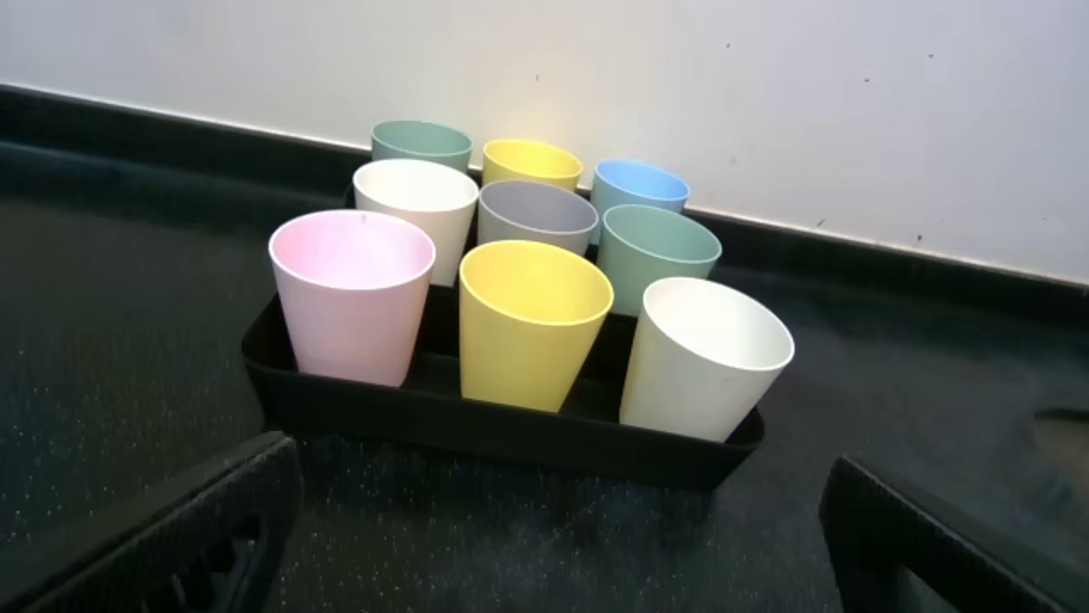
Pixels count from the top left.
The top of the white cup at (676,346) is 9.3 centimeters above the work surface.
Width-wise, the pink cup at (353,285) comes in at 6.7 centimeters.
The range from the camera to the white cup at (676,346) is 24.7 centimeters.
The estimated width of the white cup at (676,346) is 6.5 centimeters.
